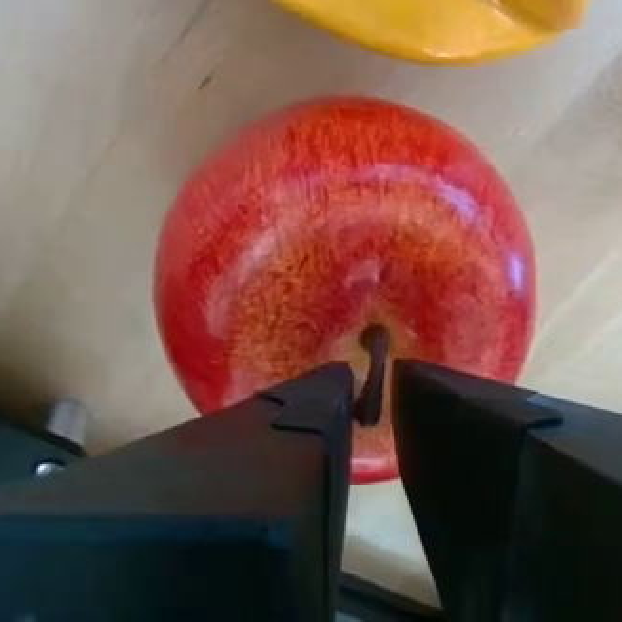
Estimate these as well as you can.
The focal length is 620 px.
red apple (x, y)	(341,280)
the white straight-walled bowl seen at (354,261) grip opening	not in view
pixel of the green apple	green apple not visible
